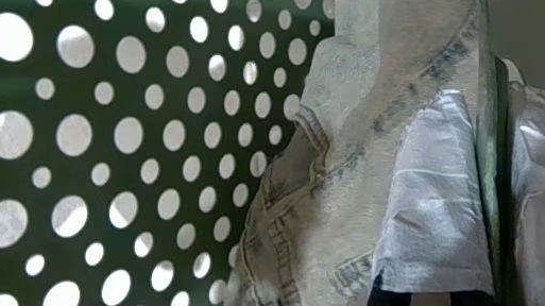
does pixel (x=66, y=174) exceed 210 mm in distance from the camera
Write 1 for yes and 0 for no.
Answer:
1
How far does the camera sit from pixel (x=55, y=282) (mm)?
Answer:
roughly 279 mm
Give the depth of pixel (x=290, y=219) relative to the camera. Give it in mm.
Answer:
roughly 363 mm
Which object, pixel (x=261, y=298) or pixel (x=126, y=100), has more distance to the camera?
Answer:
pixel (x=261, y=298)
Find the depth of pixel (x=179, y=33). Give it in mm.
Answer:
roughly 312 mm
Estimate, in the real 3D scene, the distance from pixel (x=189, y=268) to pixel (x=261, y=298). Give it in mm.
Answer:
roughly 42 mm
